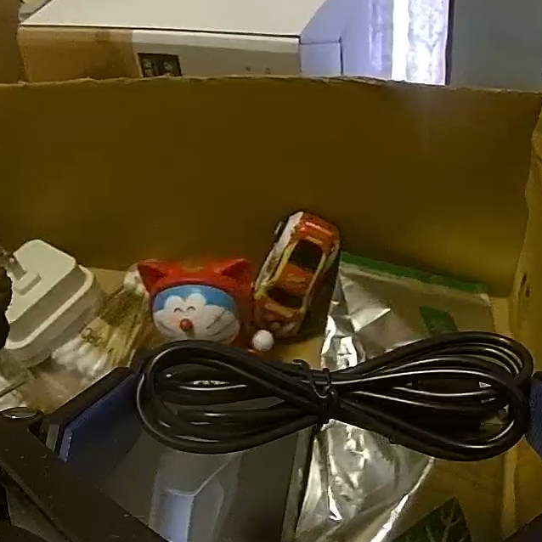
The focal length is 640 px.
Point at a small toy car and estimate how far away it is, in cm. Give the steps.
Location: (305, 246)
Opposite edges: (265, 260), (316, 287)
Size in the image = sqrt((316 - 265)^2 + (287 - 260)^2) = 58 px
Real size ≈ 2.7 cm
Distance from the camera = focal length * real size / size in the image = 640 * 2.7 / 58 = 29.8 cm
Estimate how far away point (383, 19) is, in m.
1.286
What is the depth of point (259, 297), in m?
0.298
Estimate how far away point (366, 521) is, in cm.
23.5
